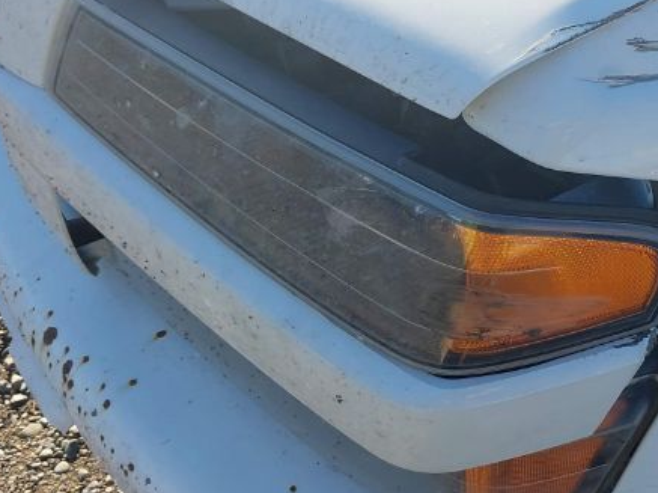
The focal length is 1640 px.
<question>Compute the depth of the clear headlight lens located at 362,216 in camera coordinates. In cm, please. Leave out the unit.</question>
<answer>113.3</answer>
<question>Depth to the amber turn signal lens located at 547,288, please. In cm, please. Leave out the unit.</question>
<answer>111.0</answer>
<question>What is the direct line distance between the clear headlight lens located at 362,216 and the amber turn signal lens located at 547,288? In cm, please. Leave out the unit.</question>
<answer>13.9</answer>
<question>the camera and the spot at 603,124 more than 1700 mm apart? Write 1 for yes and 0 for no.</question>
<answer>0</answer>
